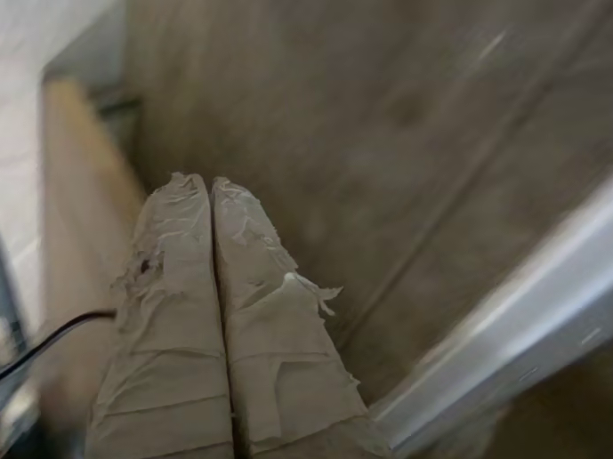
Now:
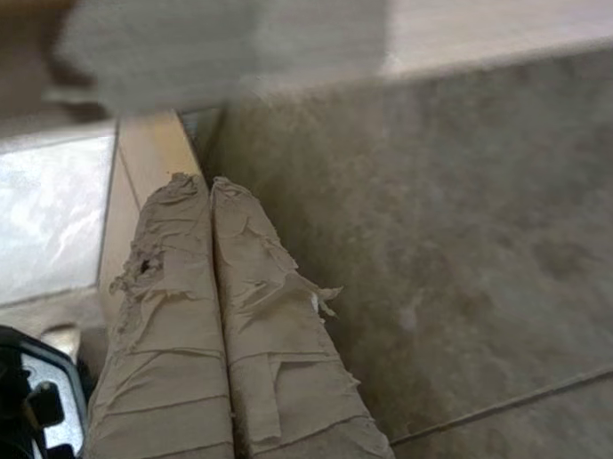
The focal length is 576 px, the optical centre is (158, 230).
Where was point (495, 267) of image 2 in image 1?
[367, 144]
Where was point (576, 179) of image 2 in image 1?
[403, 38]
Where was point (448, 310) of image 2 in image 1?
[343, 204]
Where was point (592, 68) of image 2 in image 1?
out of view
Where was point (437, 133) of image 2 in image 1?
[302, 50]
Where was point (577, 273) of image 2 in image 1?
[422, 116]
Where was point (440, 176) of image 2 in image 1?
[312, 86]
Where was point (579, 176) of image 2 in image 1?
[404, 34]
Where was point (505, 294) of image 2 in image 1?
[379, 165]
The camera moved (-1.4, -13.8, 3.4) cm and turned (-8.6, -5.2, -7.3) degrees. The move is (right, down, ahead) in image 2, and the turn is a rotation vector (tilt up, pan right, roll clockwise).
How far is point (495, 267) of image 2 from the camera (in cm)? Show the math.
In image 1: (367, 144)
Lens distortion: small
Corrected for the turn = (367, 144) rotated by (8.6, 5.2, 7.3) degrees = (452, 81)
Shift in y = 81 - 267 = -186 px
Pixels from centre = 81 - 230 = -149 px
Depth = (focal length * move down - pixels from centre * move ahead) / shift = (576 * (-13.8) - (-149) * 3.4) / (-186) = (-7948.8 - (-506.6)) / (-186) = -7442.2 / (-186) = 40.0 cm
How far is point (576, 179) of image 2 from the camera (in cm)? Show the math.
In image 1: (403, 38)
Lens distortion: small
Corrected for the turn = (403, 38) rotated by (8.6, 5.2, 7.3) degrees = (517, -35)
Shift in y = -35 - 179 = -214 px
Pixels from centre = -35 - 230 = -265 px
Depth = (focal length * move down - pixels from centre * move ahead) / shift = (576 * (-13.8) - (-265) * 3.4) / (-214) = (-7948.8 - (-901)) / (-214) = -7047.8 / (-214) = 32.9 cm
